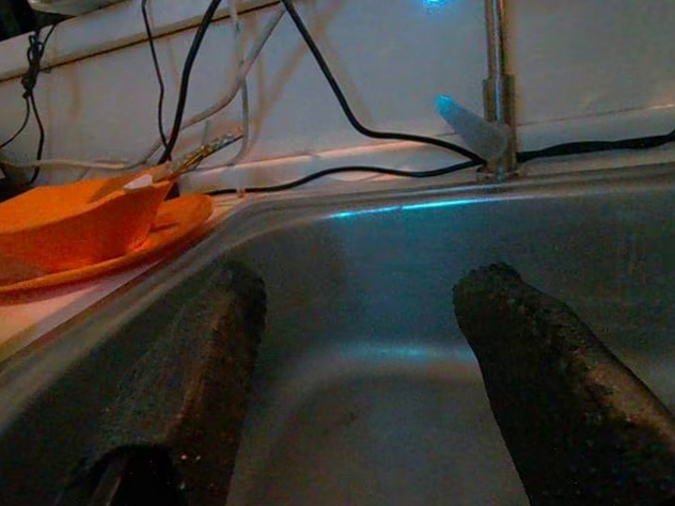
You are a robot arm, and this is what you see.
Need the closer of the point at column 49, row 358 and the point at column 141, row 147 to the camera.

the point at column 49, row 358

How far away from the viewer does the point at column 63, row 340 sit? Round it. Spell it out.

ten inches

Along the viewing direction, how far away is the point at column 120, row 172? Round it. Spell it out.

twenty-two inches

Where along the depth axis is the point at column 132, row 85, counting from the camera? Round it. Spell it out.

twenty inches

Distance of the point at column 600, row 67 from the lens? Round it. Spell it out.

fifteen inches

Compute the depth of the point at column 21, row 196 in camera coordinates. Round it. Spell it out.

seventeen inches

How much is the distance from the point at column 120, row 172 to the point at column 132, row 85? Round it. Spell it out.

five inches

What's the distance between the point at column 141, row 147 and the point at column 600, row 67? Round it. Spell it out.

twenty inches

